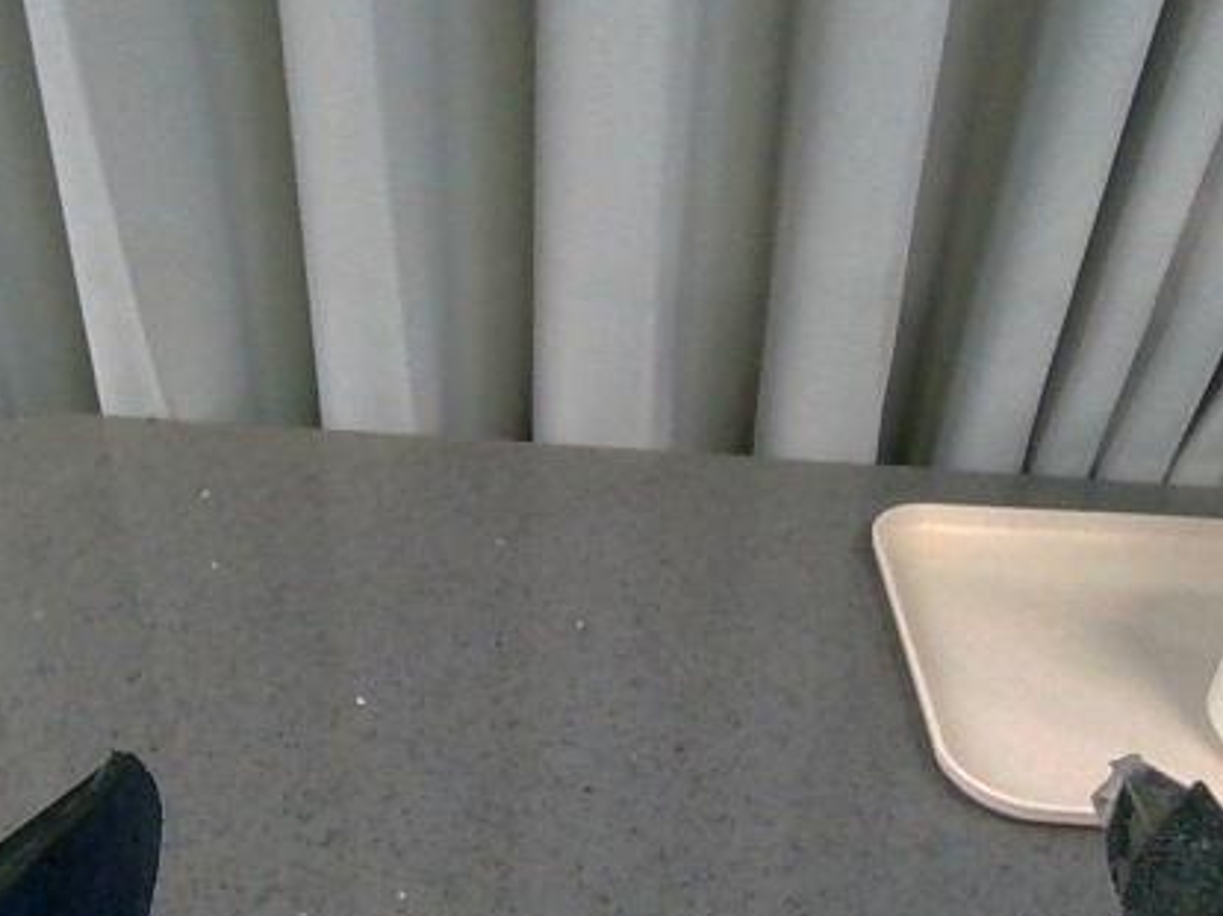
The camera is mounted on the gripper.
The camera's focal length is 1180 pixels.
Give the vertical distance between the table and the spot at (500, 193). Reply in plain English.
Its height is 14.0 centimetres.

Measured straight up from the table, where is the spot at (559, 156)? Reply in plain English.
It's 16.8 centimetres up.

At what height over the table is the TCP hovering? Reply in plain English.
I'd estimate 23.4 centimetres.

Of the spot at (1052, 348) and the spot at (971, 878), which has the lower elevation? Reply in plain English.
It's the spot at (971, 878).

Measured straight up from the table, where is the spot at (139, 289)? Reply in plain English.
Its height is 9.3 centimetres.

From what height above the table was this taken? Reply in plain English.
It's 30.5 centimetres up.

